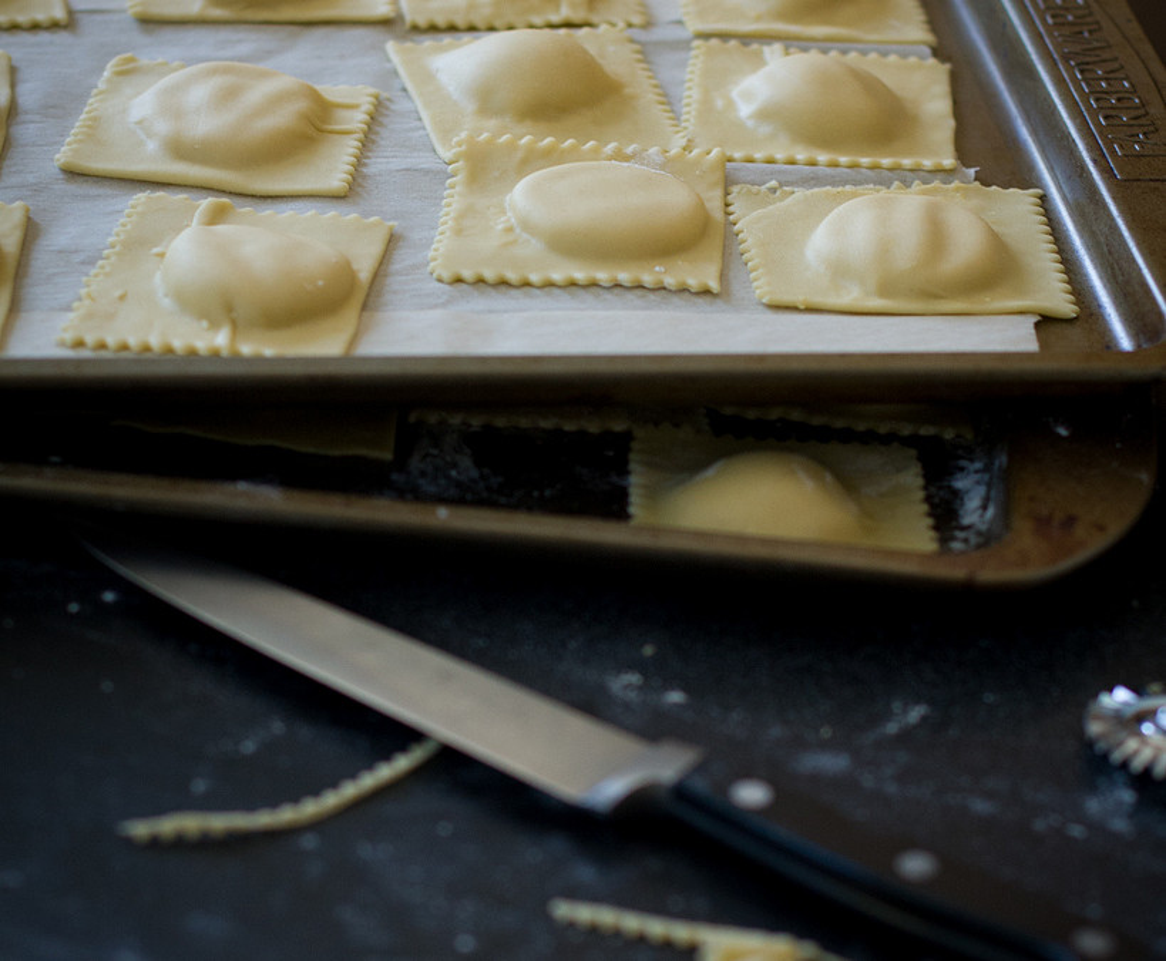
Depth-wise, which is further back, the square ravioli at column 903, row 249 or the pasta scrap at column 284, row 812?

the square ravioli

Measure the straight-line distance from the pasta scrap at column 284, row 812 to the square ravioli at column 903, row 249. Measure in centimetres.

17.9 centimetres

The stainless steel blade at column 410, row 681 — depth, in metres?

0.292 metres

